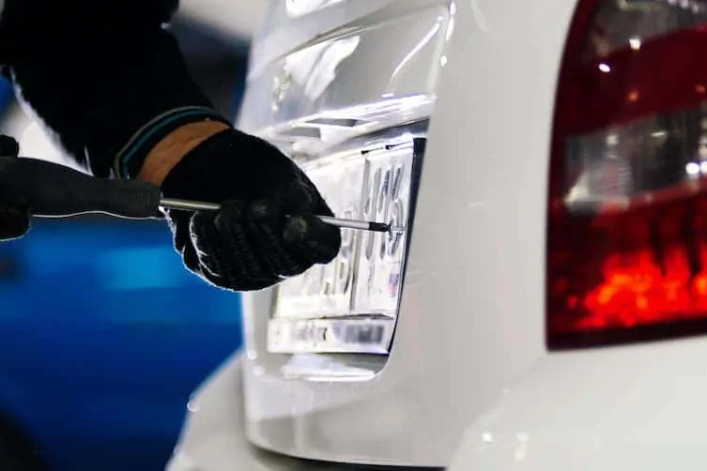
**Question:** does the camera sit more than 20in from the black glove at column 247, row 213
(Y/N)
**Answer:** Y.

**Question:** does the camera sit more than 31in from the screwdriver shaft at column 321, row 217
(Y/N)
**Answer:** Y.

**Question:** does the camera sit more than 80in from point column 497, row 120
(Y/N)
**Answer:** N.

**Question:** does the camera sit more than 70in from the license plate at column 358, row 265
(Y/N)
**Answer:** N.

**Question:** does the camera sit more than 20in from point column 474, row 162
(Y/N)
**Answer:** Y.

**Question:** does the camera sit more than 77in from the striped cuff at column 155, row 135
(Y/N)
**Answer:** N.

